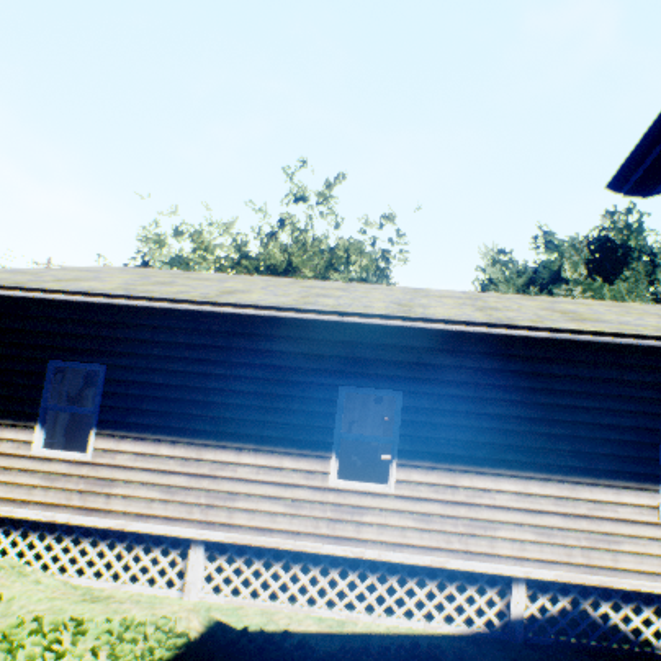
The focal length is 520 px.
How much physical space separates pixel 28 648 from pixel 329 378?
5.12m

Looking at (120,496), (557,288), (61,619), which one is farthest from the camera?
(557,288)

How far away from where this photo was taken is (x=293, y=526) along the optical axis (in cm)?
813

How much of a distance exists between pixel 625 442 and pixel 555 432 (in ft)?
3.47

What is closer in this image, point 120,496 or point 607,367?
point 607,367

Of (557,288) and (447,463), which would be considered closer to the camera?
(447,463)

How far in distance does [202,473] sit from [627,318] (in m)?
7.71

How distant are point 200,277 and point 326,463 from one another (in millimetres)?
6639

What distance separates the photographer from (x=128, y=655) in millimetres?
4332

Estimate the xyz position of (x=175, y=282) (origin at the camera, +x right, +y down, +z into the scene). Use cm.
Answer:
(-306, -93, 1098)

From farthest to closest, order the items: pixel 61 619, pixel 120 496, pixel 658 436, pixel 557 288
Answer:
pixel 557 288, pixel 120 496, pixel 658 436, pixel 61 619

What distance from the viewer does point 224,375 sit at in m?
8.82

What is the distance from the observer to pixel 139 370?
9.08 meters

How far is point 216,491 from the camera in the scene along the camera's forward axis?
8.44m

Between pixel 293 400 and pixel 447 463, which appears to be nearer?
pixel 447 463

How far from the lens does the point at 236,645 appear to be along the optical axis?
4526 millimetres

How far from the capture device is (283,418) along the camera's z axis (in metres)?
8.51

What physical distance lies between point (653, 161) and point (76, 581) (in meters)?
9.63

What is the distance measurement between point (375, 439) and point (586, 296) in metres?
70.8

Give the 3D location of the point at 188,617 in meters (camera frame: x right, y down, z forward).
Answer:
(-1.47, 3.04, 5.50)

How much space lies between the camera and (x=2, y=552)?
9.92 meters

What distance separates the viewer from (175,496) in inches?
336

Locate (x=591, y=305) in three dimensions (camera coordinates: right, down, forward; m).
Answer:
(6.02, -0.56, 11.56)
